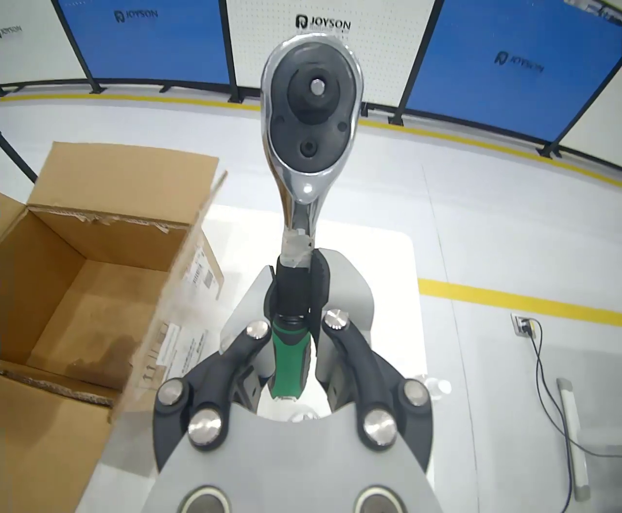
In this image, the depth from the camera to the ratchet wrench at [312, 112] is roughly 7.9cm.
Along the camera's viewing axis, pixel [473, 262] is 125.1cm out.
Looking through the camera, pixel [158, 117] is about 184.5cm away.
